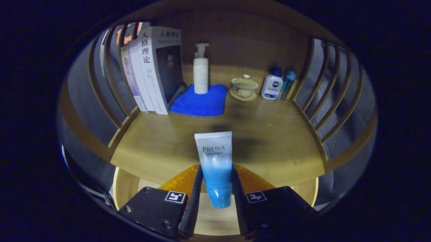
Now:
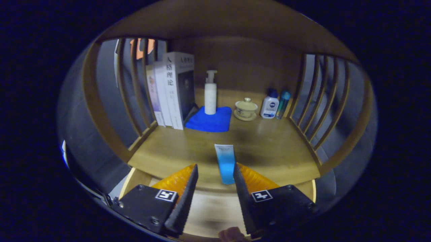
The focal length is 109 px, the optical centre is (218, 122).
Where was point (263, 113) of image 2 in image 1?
[264, 93]
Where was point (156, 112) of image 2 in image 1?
[135, 96]
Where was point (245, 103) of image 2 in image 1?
[244, 80]
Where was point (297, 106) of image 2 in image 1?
[303, 88]
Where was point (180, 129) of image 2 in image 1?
[165, 114]
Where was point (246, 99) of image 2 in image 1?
[245, 76]
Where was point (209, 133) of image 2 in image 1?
[199, 117]
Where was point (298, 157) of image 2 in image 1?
[304, 150]
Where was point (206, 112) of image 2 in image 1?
[196, 91]
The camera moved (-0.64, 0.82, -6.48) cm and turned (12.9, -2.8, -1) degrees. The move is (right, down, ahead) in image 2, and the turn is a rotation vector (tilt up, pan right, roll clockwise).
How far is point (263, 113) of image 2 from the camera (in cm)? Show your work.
In image 1: (264, 93)
Lens distortion: too large to triangulate
Depth ≈ 39.9 cm
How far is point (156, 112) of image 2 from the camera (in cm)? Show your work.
In image 1: (135, 96)
Lens distortion: too large to triangulate
Depth ≈ 30.8 cm
